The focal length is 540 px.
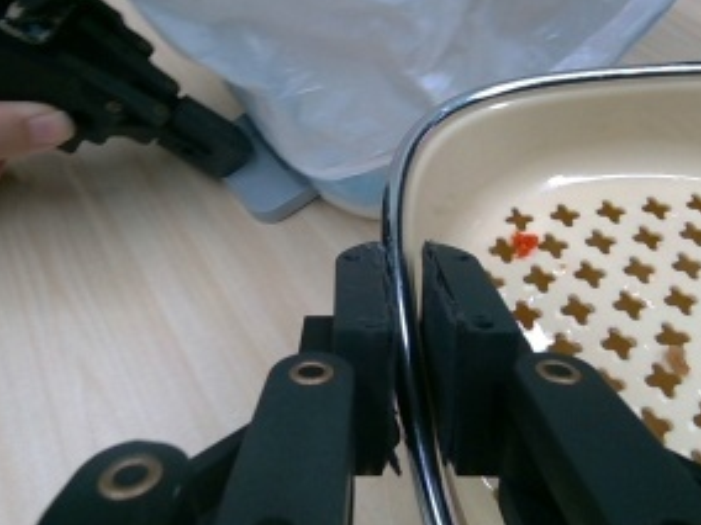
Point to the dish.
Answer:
(625,82)

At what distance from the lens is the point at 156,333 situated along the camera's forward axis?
0.237 meters

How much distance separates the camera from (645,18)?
18.2 cm

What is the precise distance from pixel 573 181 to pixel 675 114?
28 mm

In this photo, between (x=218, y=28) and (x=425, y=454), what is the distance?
160 mm

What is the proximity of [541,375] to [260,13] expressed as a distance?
0.481ft

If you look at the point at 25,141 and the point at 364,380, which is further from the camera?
the point at 25,141

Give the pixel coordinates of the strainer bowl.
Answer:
(699, 262)

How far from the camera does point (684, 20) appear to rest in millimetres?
366

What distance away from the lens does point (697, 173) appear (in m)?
0.140

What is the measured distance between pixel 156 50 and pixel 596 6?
11.08 inches

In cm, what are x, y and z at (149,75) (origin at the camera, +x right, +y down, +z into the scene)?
(-9.0, -8.4, 23.9)

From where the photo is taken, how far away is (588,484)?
0.165 feet

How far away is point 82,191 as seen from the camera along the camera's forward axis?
285 millimetres

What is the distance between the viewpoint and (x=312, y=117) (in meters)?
0.199

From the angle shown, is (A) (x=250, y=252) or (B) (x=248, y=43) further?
(A) (x=250, y=252)

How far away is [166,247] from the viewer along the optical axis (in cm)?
26.3

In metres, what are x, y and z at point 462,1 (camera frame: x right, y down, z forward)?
(0.032, -0.074, 0.149)

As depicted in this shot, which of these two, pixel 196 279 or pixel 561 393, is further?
pixel 196 279
